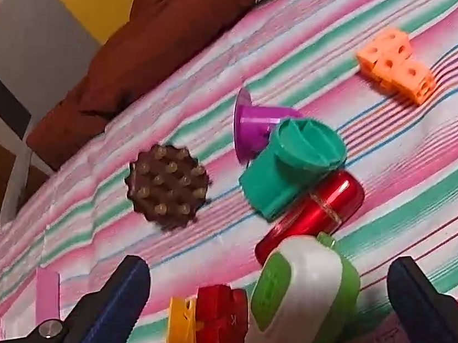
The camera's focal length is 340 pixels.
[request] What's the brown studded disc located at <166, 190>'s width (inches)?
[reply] 2.5
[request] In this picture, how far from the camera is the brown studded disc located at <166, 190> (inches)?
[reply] 9.8
